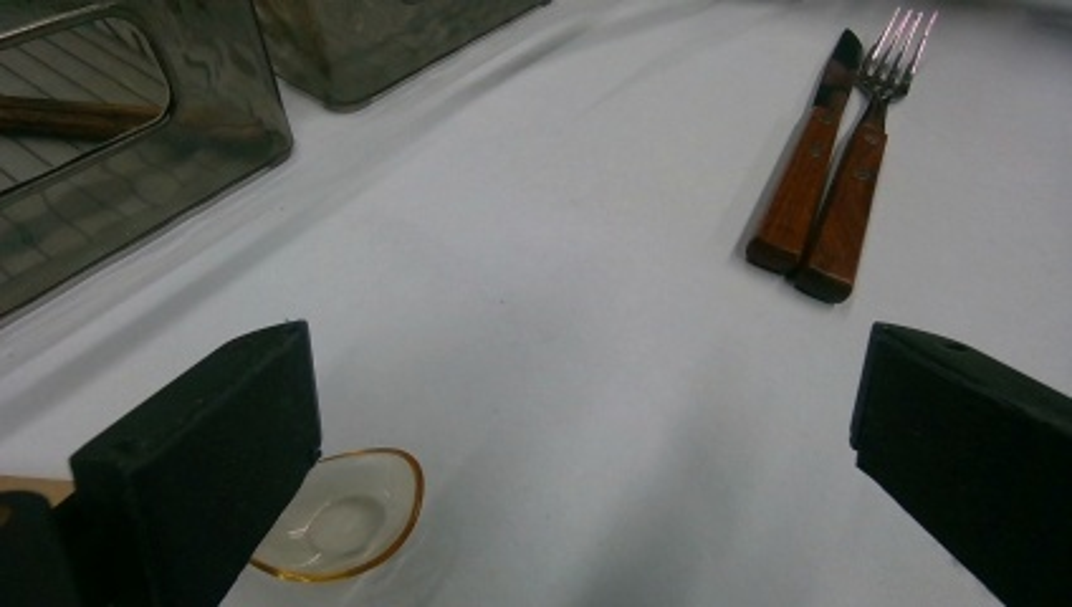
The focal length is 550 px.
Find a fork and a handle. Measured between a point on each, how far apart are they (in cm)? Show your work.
Fork: at (825, 279), depth ≈ 16.6 cm
Handle: at (774, 246), depth ≈ 17.1 cm
Offset in the image plane ≈ 1.7 cm
Depth offset = 17.1 - 16.6 = 0.5 cm
Straight-line distance = sqrt(offset in the image plane^2 + depth offset^2) = sqrt(1.7^2 + 0.5^2) = 1.8 cm
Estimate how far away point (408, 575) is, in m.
0.12
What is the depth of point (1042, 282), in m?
0.19
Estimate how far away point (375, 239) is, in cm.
17.4
